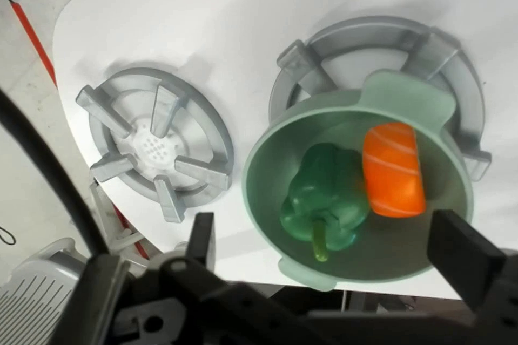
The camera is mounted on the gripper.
Any idea how wide the green toy pepper is, in mm? Return JSON.
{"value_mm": 45}
At what distance from the camera does the pale green bowl appear, in mm? Return JSON.
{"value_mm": 242}
Could you estimate how far the green toy pepper is from the camera, in mm? Return JSON.
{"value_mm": 206}
